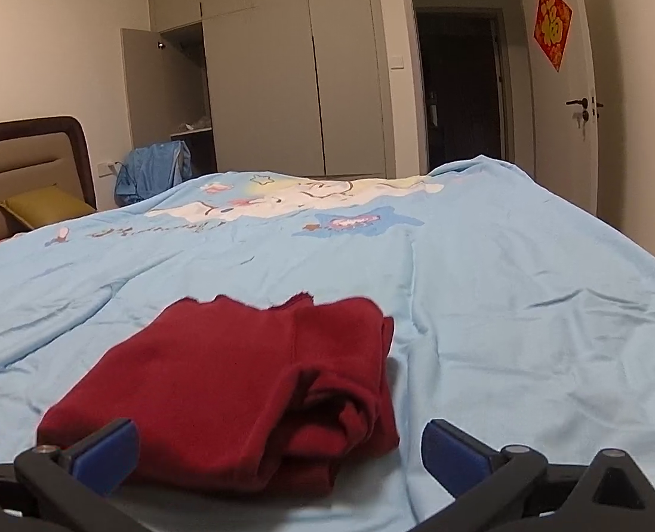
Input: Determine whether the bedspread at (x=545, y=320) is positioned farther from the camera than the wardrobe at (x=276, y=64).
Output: no
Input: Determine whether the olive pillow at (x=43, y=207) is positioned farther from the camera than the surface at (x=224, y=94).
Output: no
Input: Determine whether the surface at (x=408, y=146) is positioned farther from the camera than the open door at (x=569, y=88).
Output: yes
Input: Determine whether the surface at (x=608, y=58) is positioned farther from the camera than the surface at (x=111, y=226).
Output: yes
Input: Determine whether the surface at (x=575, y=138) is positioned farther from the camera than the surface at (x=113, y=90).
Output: no
